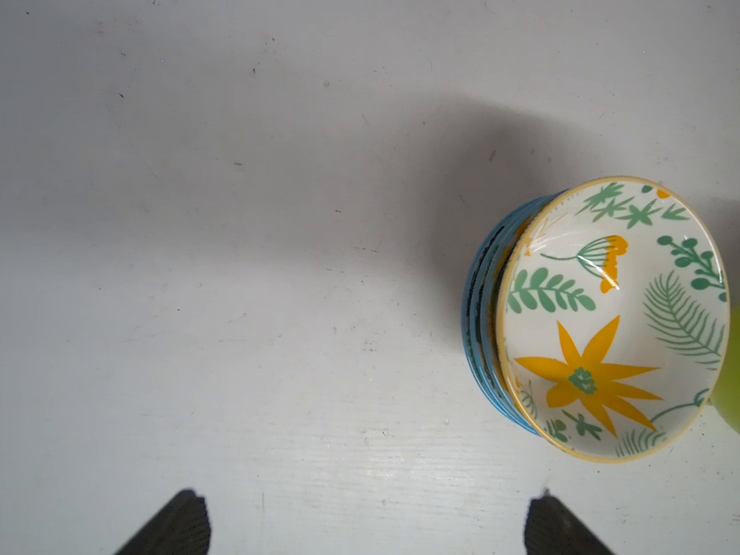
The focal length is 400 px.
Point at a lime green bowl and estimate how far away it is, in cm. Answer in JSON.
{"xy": [735, 399], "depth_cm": 26.1}
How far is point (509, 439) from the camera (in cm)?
26.9
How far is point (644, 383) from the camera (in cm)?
20.5
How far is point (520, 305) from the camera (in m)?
0.216
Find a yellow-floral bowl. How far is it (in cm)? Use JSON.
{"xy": [614, 288], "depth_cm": 22.3}
